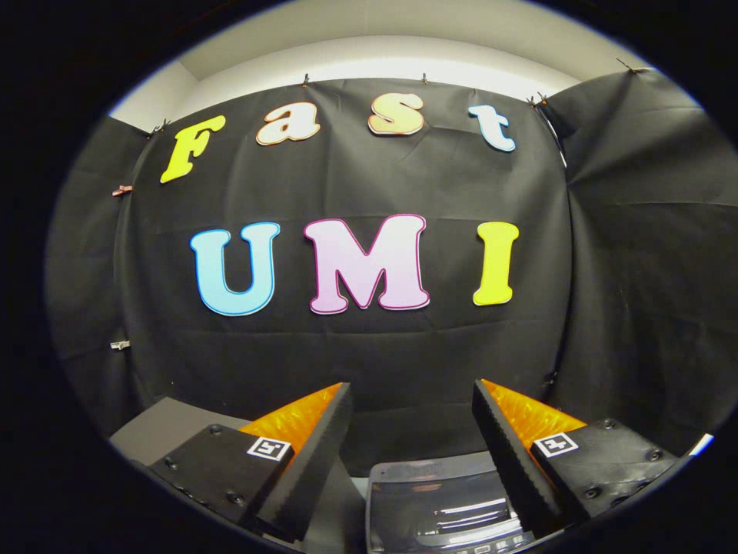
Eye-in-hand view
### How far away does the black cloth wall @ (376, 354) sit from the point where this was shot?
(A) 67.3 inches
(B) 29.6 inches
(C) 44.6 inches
B

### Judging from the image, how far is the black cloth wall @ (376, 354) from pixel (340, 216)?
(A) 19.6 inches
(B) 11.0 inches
A

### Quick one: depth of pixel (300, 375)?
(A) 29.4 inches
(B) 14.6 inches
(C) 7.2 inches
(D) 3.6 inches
A

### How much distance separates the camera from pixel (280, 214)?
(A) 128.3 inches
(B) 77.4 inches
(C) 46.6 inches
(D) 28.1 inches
D

